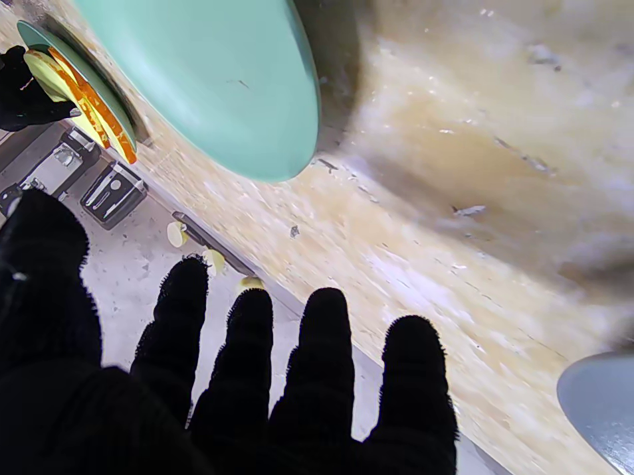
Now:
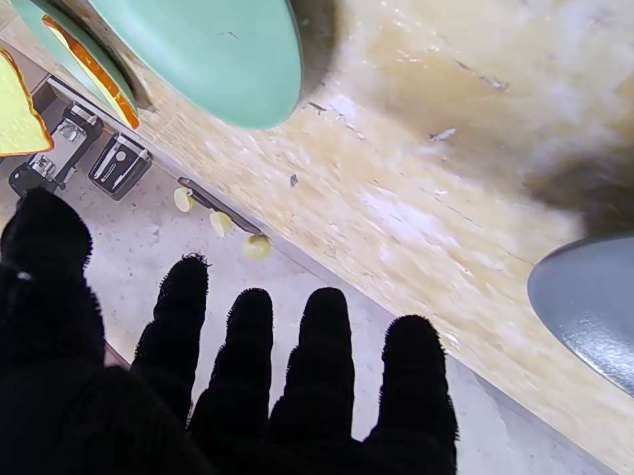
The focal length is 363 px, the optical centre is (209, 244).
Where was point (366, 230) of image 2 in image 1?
[369, 290]
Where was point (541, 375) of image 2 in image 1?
[550, 459]
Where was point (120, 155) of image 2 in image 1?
[115, 184]
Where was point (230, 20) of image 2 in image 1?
[242, 70]
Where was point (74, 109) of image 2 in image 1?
[72, 134]
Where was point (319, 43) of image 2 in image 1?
[338, 102]
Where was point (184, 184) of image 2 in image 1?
[178, 219]
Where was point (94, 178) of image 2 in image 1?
[85, 204]
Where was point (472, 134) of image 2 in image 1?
[504, 213]
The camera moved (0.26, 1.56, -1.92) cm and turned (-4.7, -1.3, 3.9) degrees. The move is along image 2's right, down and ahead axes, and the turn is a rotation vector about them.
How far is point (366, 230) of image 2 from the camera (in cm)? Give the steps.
Same point in image 1: (369, 290)
Lens distortion: small
With the camera's turn undone = (369, 290) rotated by (4.7, 1.3, -3.9) degrees = (380, 249)
Shift in y = 249 − 230 = 19 px
Pixels from centre = 249 − 244 = 5 px
Depth = (focal length × move down − pixels from centre × move ahead) ÷ shift = (363 × 1.56 − 5 × (-1.92)) ÷ 19 = (566.28 − (-9.6)) ÷ 19 = 575.88 ÷ 19 = 30.3 cm
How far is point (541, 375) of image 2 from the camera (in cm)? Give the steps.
Same point in image 1: (550, 459)
Lens distortion: too large to triangulate
Depth by eye ≈ 30.4 cm
